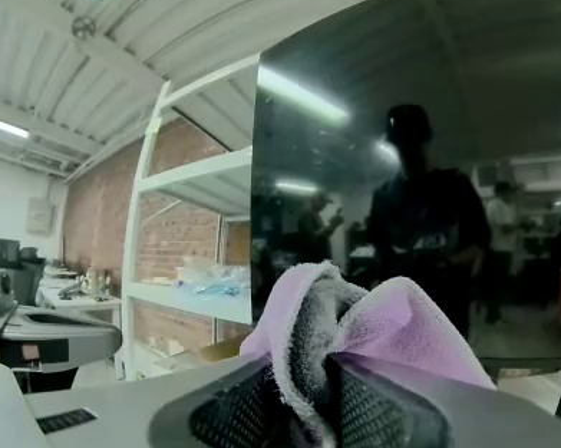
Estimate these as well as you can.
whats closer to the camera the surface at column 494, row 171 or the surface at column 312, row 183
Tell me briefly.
Pretty sure it's the surface at column 494, row 171.
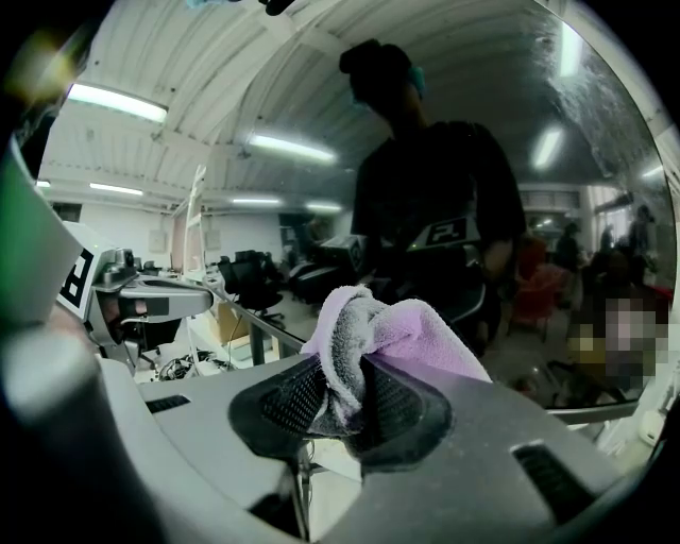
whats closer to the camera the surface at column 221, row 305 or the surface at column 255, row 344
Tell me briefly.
Pretty sure it's the surface at column 255, row 344.
